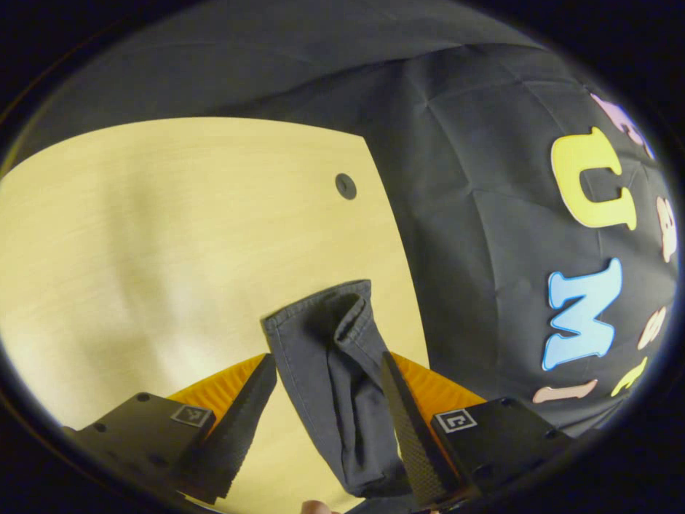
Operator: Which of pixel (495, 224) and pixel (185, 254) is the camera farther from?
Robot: pixel (495, 224)
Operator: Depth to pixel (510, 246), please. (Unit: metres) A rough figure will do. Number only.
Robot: 0.59
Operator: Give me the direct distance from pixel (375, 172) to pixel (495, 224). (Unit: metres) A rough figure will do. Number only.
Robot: 0.41
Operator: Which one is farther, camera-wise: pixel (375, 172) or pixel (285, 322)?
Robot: pixel (375, 172)
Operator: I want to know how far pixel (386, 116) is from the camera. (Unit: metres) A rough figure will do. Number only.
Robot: 0.71
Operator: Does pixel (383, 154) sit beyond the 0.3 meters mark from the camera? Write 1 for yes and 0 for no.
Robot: 1
